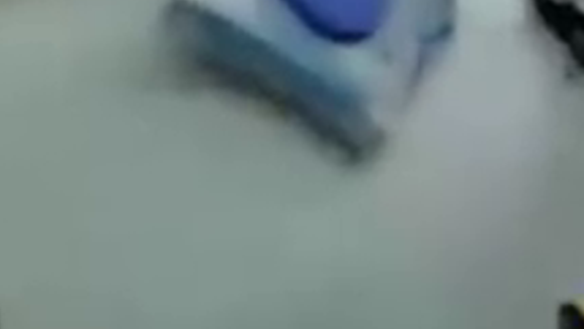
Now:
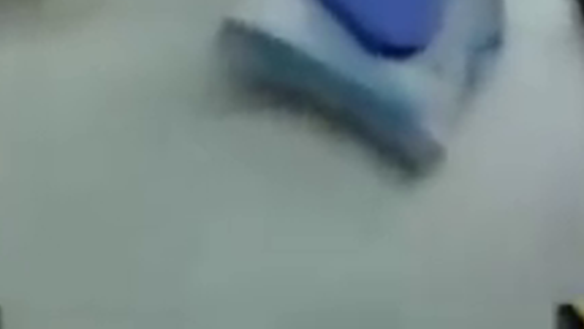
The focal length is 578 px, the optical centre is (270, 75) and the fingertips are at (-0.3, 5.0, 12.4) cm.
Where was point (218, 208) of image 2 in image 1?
[162, 189]
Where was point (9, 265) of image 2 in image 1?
out of view
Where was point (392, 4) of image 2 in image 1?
out of view
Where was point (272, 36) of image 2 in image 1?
[222, 17]
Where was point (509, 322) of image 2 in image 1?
[463, 314]
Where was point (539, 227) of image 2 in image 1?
[490, 219]
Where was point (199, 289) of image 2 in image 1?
[144, 272]
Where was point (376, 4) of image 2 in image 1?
out of view
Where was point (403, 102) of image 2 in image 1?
[350, 87]
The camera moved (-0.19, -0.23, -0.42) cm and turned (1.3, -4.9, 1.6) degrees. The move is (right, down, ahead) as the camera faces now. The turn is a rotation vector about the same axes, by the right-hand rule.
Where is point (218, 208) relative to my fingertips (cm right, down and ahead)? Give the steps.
Same point in image 1: (162, 189)
Lens distortion: small
Corrected for the turn = (162, 189) rotated by (-1.3, 4.9, -1.6) degrees = (215, 204)
Disparity in y = 204 - 208 = -4 px, too small to triangulate
Estimated depth ~ 20.3 cm
Right of the camera = (x - centre x) * depth / focal length = (218 - 270) * 20.3 / 578 = -1.8 cm
Down from the camera = (y - centre y) * depth / focal length = (208 - 75) * 20.3 / 578 = 4.7 cm
Offset = (right, down, depth) - fingertips = (-1.8, 4.7, 20.3) - (-0.3, 5.0, 12.4) = (-1.5, -0.3, 7.9) cm
Between the fingers? no
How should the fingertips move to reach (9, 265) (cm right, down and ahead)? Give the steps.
Same point in image 1: out of view, so can't triangulate
Estimated depth ~ 17.3 cm
Right of the camera ~ -8.8 cm
Down from the camera ~ 6.4 cm
Offset = (right, down, depth) - fingertips = (-8.8, 6.4, 17.3) - (-0.3, 5.0, 12.4) = (-8.5, 1.4, 4.9) cm
Between the fingers? no
